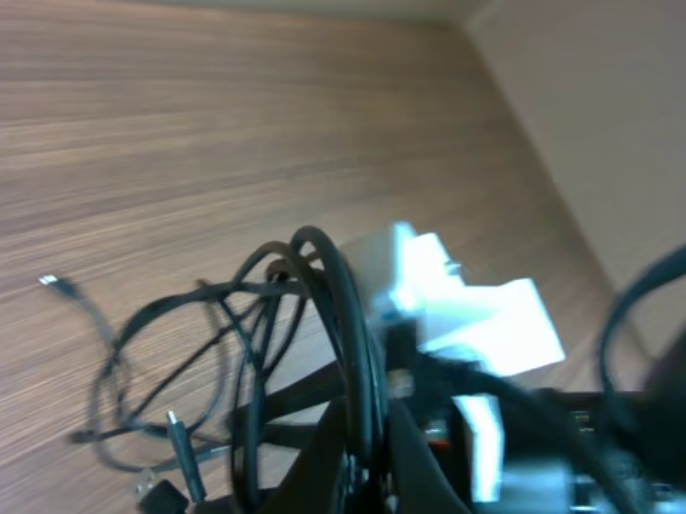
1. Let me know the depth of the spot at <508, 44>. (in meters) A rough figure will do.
Its depth is about 0.88 meters.
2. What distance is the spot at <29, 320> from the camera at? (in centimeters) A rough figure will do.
Depth: 35 centimeters.
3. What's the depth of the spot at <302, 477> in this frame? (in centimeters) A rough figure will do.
6 centimeters or so.
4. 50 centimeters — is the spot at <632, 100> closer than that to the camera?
Nope
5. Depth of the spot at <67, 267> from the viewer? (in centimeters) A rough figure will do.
Around 38 centimeters.
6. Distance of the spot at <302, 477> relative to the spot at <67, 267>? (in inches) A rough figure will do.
Just about 15 inches.
